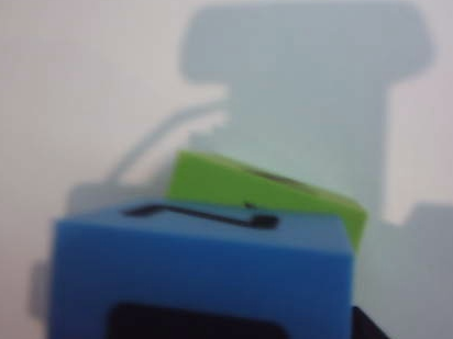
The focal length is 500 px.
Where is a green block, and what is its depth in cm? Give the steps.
Pixel: (272, 192)
Edges: (173, 171), (364, 223)
Apparent size = sqrt((364 - 173)^2 + (223 - 171)^2) = 198 px
Actual size ≈ 5.2 cm
Distance = focal length * actual size / apparent size = 500 * 5.2 / 198 = 13.1 cm
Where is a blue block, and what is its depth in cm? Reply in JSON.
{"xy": [196, 309], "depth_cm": 8.2}
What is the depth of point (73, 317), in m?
0.086
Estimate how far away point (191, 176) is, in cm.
13.5
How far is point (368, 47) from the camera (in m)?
0.170
